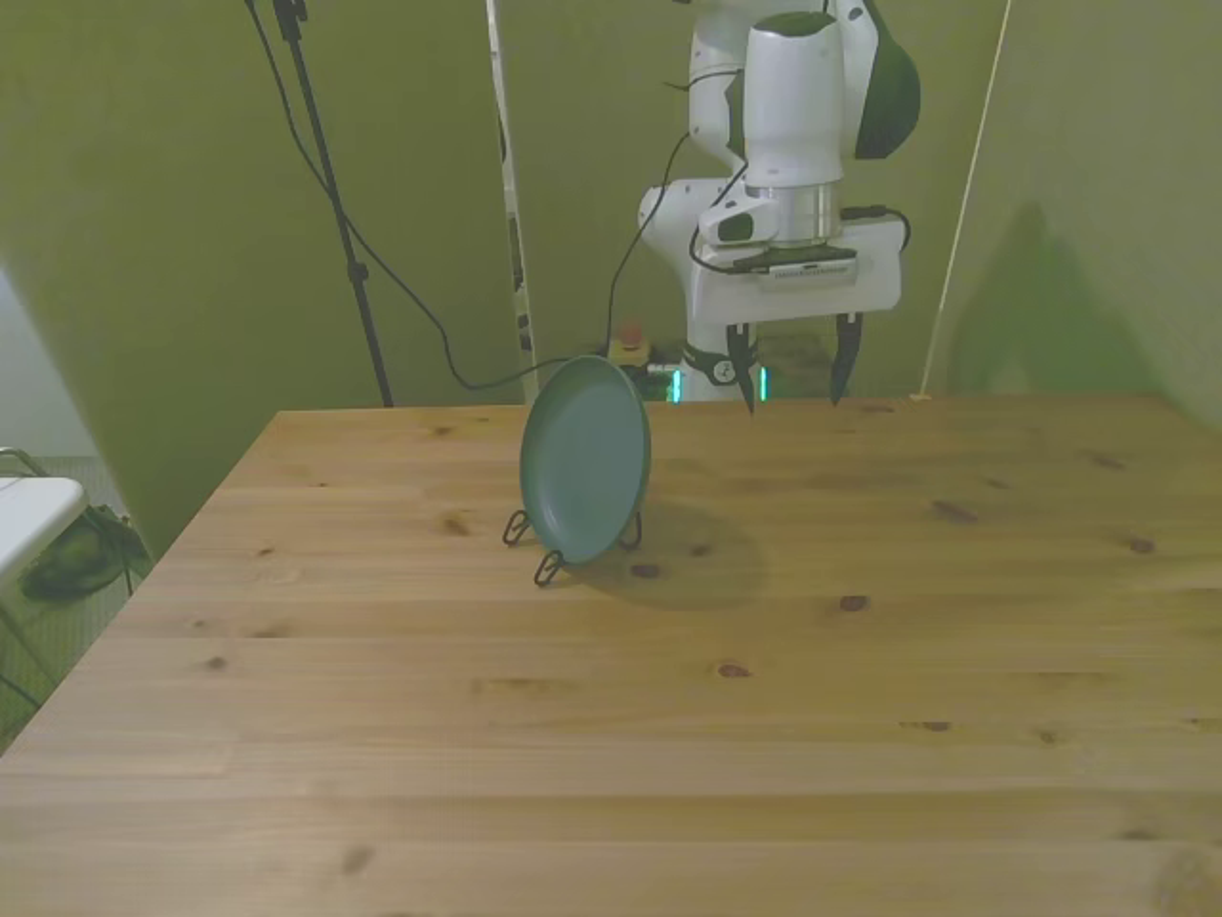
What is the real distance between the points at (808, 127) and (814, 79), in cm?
3.5
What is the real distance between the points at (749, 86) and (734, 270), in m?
0.152
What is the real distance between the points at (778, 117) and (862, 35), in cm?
19.3
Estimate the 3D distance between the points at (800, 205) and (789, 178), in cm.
2.4
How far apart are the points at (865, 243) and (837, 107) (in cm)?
12.2
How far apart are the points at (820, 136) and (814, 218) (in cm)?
6.5
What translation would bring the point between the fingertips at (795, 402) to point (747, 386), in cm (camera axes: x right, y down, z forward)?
-5.3, -1.4, -1.9
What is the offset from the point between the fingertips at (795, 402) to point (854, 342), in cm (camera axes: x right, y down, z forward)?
4.7, -5.5, -4.2
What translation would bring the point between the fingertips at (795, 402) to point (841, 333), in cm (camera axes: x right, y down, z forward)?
3.3, -6.3, -4.7
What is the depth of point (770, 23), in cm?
60.1
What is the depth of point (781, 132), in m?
0.612
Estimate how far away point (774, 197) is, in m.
0.640
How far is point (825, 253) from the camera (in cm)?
67.6
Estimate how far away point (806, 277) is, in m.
0.690
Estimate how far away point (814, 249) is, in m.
0.668
